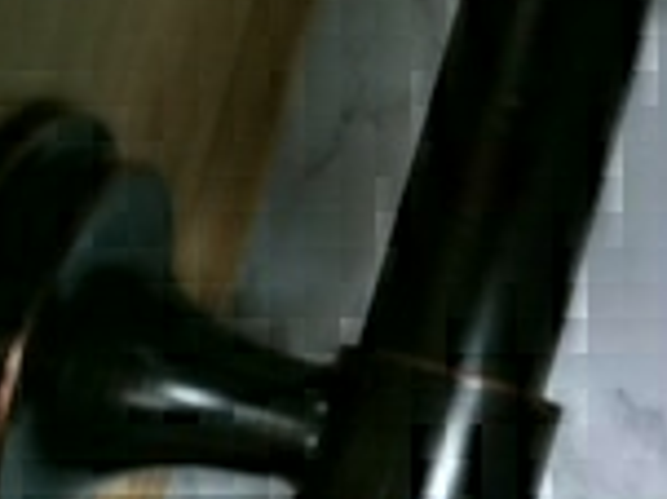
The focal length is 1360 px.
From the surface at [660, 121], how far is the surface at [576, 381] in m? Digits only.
0.049
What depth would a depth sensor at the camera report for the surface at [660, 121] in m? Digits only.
0.238
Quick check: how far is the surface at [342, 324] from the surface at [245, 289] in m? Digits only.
0.018
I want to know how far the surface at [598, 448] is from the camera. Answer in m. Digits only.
0.231
